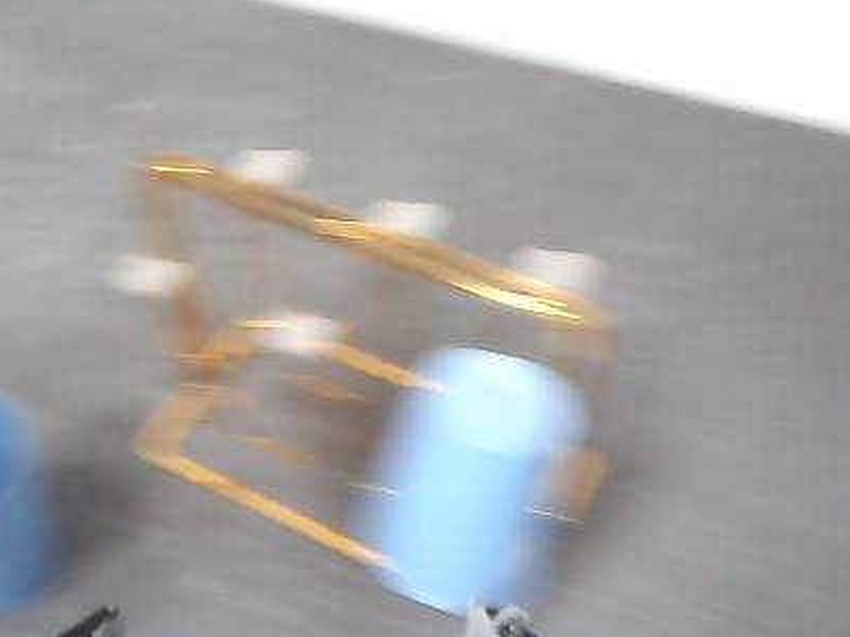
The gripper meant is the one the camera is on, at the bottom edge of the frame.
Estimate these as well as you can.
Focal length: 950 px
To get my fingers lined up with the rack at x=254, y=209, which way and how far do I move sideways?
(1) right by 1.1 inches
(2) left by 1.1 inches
2
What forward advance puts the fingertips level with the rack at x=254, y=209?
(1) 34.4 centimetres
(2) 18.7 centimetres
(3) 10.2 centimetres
1
